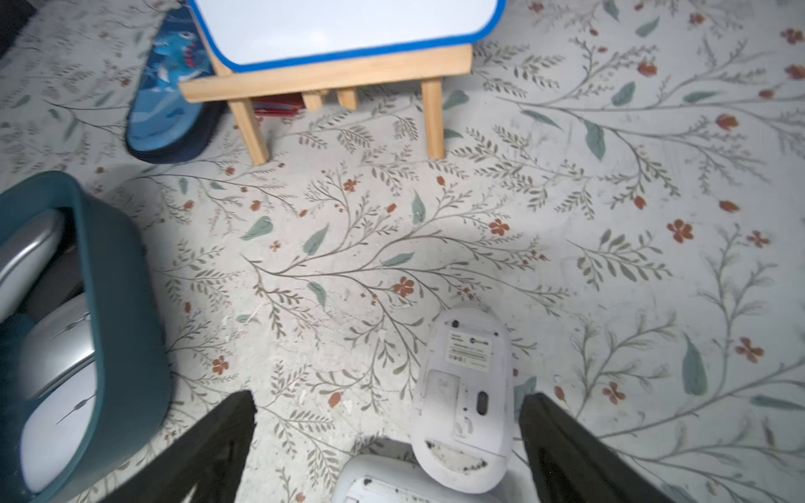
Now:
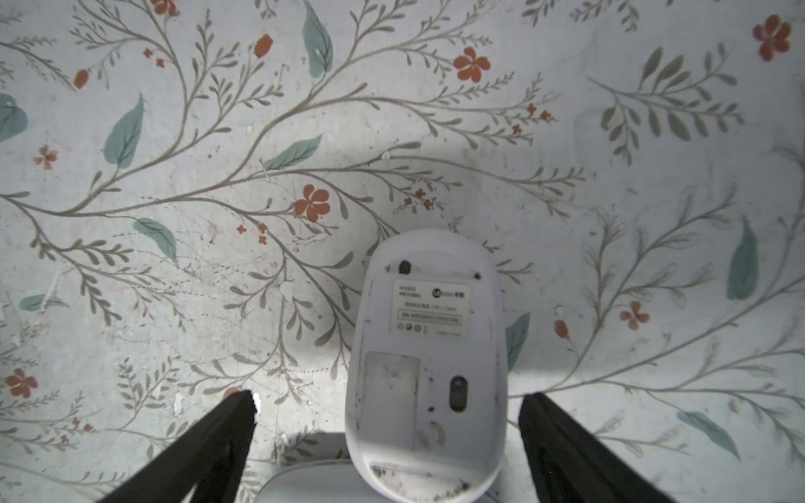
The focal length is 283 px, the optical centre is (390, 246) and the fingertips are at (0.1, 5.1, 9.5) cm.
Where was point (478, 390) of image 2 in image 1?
[494, 402]
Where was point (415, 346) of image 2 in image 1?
[458, 369]
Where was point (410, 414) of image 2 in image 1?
[452, 410]
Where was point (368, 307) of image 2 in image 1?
[433, 344]
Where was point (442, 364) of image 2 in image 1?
[473, 382]
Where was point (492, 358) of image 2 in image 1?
[503, 383]
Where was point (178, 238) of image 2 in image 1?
[328, 295]
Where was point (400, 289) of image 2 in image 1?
[452, 335]
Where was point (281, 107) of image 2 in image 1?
[395, 236]
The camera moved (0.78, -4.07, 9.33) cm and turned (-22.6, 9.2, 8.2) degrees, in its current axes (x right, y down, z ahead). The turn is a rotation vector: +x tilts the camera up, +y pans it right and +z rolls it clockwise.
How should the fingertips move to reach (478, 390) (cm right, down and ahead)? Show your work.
Same point in image 1: (494, 402)
Lens distortion: small
With the camera's turn undone = (494, 402) rotated by (22.6, -9.2, -8.2) degrees = (447, 263)
Shift in y = 263 − 390 = -127 px
Pixels from centre = 263 − 246 = 17 px
Depth = (focal length × move down − pixels from centre × move ahead) ÷ shift = (283 × (-4.07) − 17 × 9.33) ÷ (-127) = (-1151.81 − 158.61) ÷ (-127) = -1310.42 ÷ (-127) = 10.3 cm
Right of the camera ≈ 3.2 cm
Down from the camera ≈ 4.9 cm
Offset = (right, down, depth) − fingertips = (3.2, 4.9, 10.3) − (0.1, 5.1, 9.5) = (3.1, -0.2, 0.8) cm
Between the fingers? maybe
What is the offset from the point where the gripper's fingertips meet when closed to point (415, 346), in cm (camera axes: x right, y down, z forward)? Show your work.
Same point in image 1: (458, 369)
Lens distortion: small
With the camera's turn undone = (458, 369) rotated by (22.6, -9.2, -8.2) degrees = (415, 243)
Shift in y = 243 − 346 = -103 px
Pixels from centre = 243 − 246 = -3 px
Depth = (focal length × move down − pixels from centre × move ahead) ÷ shift = (283 × (-4.07) − (-3) × 9.33) ÷ (-103) = (-1151.81 − (-27.99)) ÷ (-103) = -1123.82 ÷ (-103) = 10.9 cm
Right of the camera ≈ 1.0 cm
Down from the camera ≈ 3.6 cm
Offset = (right, down, depth) − fingertips = (1.0, 3.6, 10.9) − (0.1, 5.1, 9.5) = (0.9, -1.5, 1.4) cm
Between the fingers? no
